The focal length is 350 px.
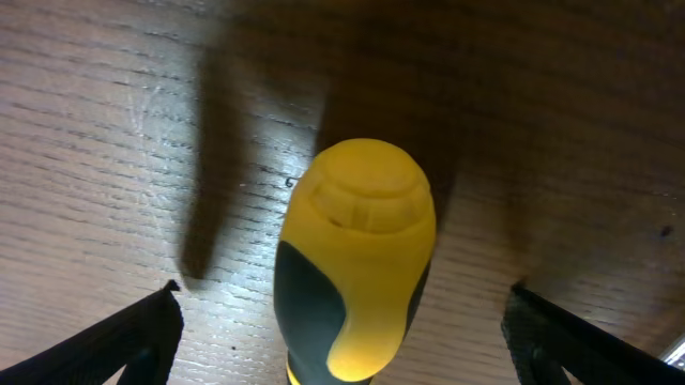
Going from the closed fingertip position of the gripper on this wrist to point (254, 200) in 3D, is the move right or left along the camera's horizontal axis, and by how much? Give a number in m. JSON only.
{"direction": "left", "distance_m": 0.021}

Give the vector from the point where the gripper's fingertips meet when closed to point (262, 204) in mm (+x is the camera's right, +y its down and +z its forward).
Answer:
(-19, -31, -8)

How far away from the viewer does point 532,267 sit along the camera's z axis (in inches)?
3.57

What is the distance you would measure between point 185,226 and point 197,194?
0.039 feet

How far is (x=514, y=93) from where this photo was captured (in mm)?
67

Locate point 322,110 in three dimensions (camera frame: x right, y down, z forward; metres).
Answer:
(-0.003, -0.017, 0.072)

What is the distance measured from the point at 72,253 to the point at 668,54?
0.490 ft

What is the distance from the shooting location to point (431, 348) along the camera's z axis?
0.368 ft

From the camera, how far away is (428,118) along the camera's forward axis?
71 mm

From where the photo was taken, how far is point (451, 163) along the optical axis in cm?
7.6

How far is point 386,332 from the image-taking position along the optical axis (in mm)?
61

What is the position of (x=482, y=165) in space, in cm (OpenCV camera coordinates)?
(3.1, -0.6, 7.6)

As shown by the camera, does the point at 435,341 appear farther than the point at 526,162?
Yes

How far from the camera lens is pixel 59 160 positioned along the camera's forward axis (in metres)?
0.084

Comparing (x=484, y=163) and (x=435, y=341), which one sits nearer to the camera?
(x=484, y=163)

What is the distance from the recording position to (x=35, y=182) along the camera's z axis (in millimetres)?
88

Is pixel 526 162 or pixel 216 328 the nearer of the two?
pixel 526 162

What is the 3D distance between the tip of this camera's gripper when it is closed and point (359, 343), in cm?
3.4

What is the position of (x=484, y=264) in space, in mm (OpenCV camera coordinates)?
(38, 20, 91)

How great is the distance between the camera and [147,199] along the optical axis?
0.088 metres

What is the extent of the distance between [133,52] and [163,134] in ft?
0.057

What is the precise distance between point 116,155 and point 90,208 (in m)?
0.020

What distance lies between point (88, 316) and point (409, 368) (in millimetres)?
111

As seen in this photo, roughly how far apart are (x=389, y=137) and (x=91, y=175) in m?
0.073

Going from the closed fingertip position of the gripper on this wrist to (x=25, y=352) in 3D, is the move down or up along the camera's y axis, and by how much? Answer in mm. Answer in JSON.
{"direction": "down", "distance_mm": 27}
